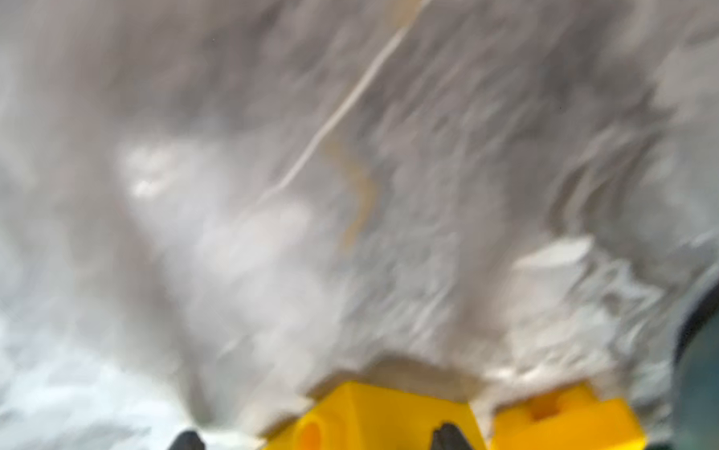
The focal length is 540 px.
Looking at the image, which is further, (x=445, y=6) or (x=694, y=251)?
(x=694, y=251)

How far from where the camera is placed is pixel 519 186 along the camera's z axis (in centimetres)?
7.5

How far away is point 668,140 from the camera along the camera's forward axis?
0.077 metres

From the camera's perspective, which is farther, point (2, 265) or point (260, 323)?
point (260, 323)

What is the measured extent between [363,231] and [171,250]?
0.081 feet

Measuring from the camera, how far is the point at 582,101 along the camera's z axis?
66 mm

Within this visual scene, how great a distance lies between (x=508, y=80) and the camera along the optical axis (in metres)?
0.061

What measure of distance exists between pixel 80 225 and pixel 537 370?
99 millimetres

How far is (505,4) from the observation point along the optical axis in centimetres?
5.3

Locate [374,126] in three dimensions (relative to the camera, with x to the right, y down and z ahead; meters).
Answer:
(0.001, -0.010, 0.060)

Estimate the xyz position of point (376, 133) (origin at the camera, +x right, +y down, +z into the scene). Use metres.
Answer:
(0.002, -0.010, 0.061)

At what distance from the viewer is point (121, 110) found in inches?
1.95

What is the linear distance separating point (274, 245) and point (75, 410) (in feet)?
0.149

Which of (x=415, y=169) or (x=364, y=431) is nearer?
(x=415, y=169)

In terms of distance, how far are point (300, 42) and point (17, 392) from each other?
67mm

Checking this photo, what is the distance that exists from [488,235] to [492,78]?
28 mm

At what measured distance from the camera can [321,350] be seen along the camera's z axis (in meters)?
0.094

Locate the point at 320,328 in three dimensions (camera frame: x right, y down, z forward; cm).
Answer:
(-0.7, 1.5, 8.8)

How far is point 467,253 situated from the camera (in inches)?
3.31

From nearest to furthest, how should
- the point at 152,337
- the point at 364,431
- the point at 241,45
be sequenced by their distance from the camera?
1. the point at 241,45
2. the point at 152,337
3. the point at 364,431

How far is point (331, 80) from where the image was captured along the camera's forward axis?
0.176 ft

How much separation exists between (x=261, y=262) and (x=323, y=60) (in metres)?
0.030

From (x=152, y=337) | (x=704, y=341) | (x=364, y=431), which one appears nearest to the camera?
(x=152, y=337)
